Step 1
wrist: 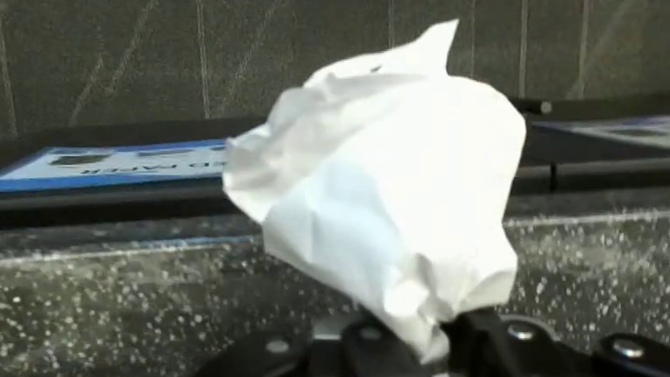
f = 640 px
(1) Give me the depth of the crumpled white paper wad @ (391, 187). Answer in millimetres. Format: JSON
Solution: {"answer_mm": 140}
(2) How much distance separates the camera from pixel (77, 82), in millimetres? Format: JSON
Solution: {"answer_mm": 1004}
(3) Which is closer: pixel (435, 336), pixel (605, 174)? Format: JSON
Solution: {"answer": "pixel (435, 336)"}
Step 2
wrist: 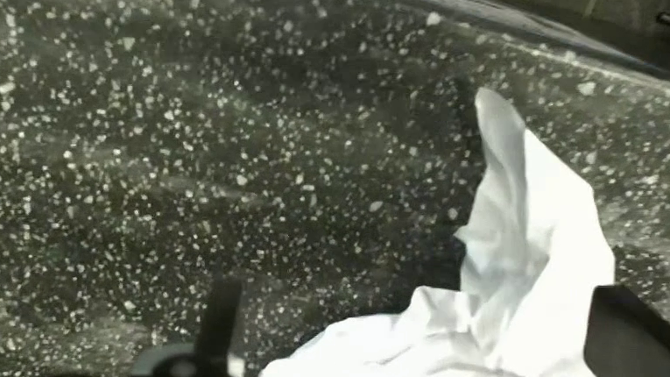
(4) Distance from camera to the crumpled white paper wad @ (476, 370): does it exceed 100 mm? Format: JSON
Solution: {"answer": true}
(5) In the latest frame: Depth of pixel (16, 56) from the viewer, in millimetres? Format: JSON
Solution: {"answer_mm": 202}
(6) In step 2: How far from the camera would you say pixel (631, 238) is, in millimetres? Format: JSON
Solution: {"answer_mm": 236}
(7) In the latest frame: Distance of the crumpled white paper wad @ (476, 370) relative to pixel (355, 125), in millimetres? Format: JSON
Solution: {"answer_mm": 98}
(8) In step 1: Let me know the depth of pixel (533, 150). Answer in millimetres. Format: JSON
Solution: {"answer_mm": 491}
